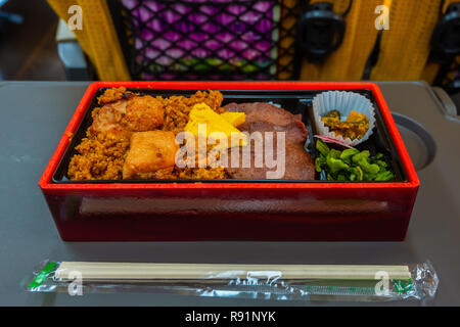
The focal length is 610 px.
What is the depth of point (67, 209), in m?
0.36
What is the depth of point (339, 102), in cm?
43.3
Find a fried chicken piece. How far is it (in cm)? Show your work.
Position in the image: (128, 117)
Endpoints: (91, 125), (163, 110)
Size in pixels = √((163 - 91)² + (125 - 110)²) = 74 px
Actual size ≈ 4.8 cm
Distance = focal length × actual size / size in pixels = 610 × 4.8 / 74 = 39.6 cm
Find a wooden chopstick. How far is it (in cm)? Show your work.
Position in the image: (224, 271)
Endpoints: (58, 271), (408, 271)
Size in pixels = 408 - 58 = 350 px
Actual size ≈ 20.0 cm
Distance = focal length × actual size / size in pixels = 610 × 20.0 / 350 = 34.9 cm
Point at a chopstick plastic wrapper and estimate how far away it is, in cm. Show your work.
Position in the image: (238, 279)
Endpoints: (30, 279), (438, 282)
Size in pixels = √((438 - 30)² + (282 - 279)²) = 408 px
Actual size ≈ 23.3 cm
Distance = focal length × actual size / size in pixels = 610 × 23.3 / 408 = 34.8 cm
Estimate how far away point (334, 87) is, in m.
0.43
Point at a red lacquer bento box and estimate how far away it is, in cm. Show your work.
Position in the image: (229, 195)
Endpoints: (42, 189), (416, 183)
Size in pixels = √((416 - 42)² + (189 - 183)²) = 374 px
Actual size ≈ 22.0 cm
Distance = focal length × actual size / size in pixels = 610 × 22.0 / 374 = 35.9 cm
